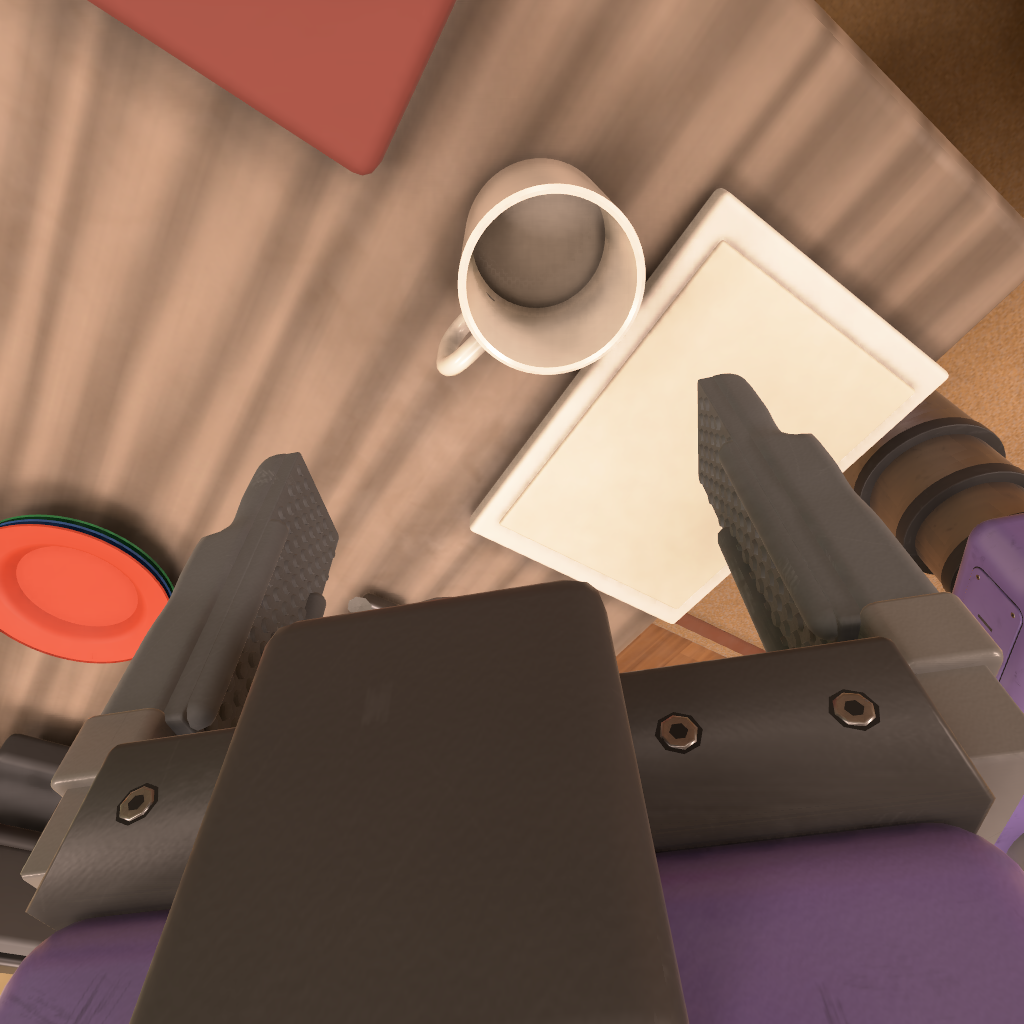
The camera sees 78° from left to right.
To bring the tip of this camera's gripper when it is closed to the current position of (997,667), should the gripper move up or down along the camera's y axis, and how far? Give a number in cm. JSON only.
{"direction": "down", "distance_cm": 3.1}

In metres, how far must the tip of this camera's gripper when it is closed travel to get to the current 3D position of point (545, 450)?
0.29

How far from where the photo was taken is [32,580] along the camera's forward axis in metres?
0.50

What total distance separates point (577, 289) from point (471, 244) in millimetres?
116

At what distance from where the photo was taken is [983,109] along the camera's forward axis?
1.00m

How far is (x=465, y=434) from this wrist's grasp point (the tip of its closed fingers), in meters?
0.30

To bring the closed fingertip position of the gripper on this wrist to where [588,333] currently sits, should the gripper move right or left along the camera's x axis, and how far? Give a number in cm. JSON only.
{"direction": "right", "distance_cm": 4.4}

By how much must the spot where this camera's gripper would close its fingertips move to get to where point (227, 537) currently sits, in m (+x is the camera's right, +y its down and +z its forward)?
(-0.055, 0.017, -0.030)

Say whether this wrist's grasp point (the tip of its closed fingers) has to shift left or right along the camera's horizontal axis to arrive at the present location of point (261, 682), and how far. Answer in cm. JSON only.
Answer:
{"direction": "left", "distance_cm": 1.9}

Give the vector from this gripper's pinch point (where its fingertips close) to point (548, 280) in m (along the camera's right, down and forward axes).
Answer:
(0.024, -0.128, 0.227)

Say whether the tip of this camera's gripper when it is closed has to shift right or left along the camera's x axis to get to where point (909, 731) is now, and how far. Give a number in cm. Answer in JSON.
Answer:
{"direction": "right", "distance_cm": 4.1}

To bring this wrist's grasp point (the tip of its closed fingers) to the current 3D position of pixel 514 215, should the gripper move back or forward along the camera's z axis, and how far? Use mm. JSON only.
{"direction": "forward", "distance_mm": 204}

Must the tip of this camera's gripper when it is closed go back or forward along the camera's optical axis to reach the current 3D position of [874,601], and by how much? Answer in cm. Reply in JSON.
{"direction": "back", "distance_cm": 7.2}

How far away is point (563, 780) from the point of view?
0.04m

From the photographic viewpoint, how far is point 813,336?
1.301 feet

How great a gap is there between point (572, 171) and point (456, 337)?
10.8cm

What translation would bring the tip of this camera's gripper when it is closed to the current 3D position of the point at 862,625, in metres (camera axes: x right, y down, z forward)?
(0.049, 0.027, -0.072)

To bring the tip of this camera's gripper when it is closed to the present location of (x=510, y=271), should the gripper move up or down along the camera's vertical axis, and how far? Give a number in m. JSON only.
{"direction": "up", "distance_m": 0.132}

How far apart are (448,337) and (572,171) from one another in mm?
110

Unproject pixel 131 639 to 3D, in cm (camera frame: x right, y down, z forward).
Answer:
(-31.6, 10.6, 52.7)
